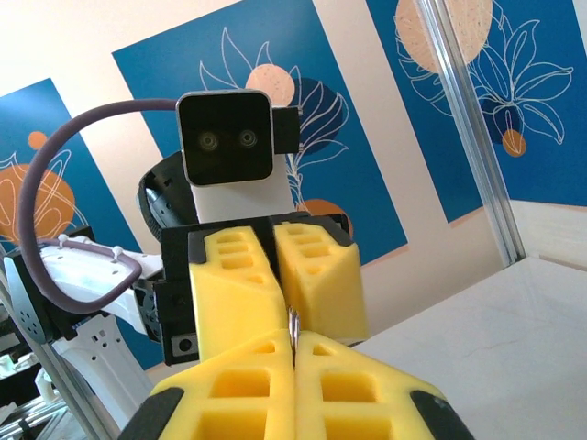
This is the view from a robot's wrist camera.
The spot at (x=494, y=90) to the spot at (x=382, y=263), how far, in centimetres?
approximately 43.0 cm
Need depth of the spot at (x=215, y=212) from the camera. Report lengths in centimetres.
approximately 18.0 cm
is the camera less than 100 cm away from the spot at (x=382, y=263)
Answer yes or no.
yes
